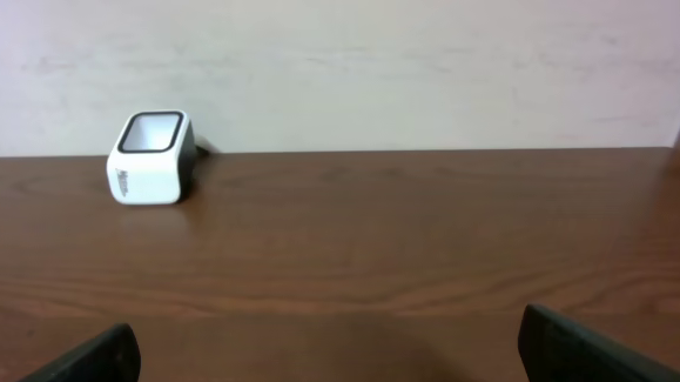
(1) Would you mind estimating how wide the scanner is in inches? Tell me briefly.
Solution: About 4.2 inches across.
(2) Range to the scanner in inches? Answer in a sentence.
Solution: It's 17.8 inches away.
